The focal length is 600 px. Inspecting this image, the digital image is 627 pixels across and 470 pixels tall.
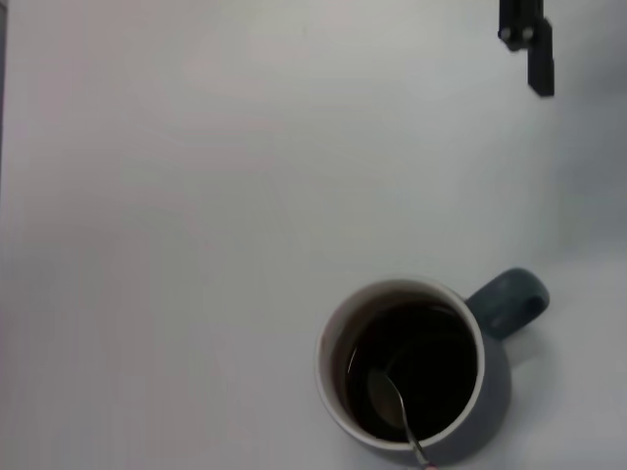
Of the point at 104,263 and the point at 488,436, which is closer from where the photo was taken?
the point at 488,436

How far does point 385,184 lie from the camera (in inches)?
15.92

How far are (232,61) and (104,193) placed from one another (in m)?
0.152

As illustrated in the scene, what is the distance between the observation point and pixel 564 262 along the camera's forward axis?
34.5 cm

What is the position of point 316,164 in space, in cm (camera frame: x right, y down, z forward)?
(0.7, -5.2, 43.0)

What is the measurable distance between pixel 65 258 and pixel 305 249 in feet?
0.681

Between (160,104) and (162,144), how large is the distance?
41mm

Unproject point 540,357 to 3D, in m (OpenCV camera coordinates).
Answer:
(0.129, 0.067, 0.332)

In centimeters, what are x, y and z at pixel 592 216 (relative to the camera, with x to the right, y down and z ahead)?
(16.5, -1.2, 34.8)

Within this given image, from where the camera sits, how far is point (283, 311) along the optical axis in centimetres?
39.8

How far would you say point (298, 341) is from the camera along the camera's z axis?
0.387 metres

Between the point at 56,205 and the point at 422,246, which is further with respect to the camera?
the point at 56,205

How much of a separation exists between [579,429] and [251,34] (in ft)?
1.232

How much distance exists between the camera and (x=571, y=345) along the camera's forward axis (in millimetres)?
329

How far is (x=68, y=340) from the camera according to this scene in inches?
17.87

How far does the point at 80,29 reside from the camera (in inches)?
22.81

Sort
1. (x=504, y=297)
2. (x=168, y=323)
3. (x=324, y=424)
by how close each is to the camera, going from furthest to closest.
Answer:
(x=168, y=323) > (x=324, y=424) > (x=504, y=297)

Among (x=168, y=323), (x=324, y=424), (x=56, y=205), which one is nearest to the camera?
(x=324, y=424)

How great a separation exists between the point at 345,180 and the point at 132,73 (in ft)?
0.784

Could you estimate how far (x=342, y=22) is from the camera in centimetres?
46.7

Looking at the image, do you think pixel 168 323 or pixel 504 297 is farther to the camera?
pixel 168 323

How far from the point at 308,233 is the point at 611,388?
0.203 m

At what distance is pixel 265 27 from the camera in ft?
1.622
